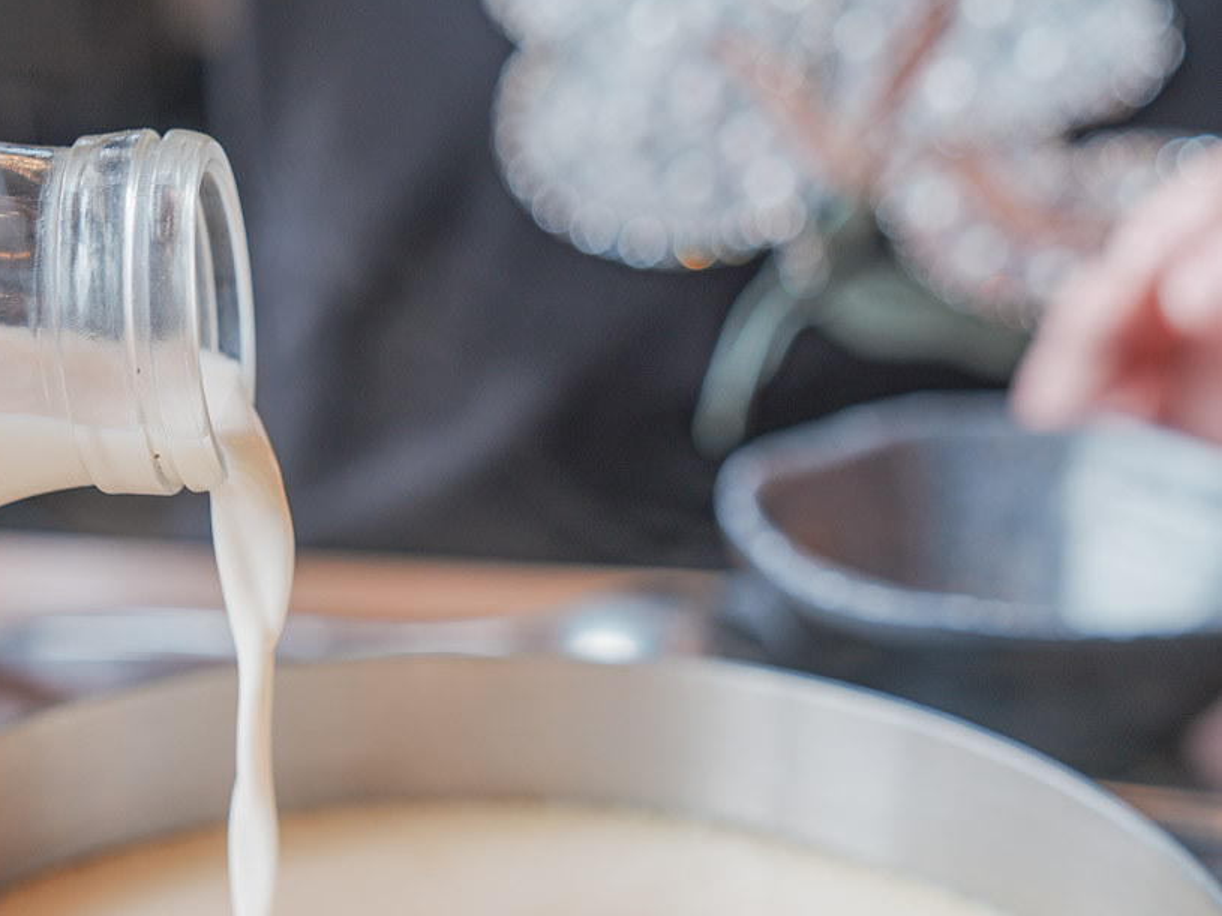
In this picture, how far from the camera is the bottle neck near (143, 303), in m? 0.302
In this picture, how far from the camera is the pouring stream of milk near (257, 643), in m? 0.354
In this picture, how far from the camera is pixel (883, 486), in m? 0.504
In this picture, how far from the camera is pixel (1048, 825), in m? 0.381
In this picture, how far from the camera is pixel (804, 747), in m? 0.407
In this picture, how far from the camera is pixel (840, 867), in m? 0.414
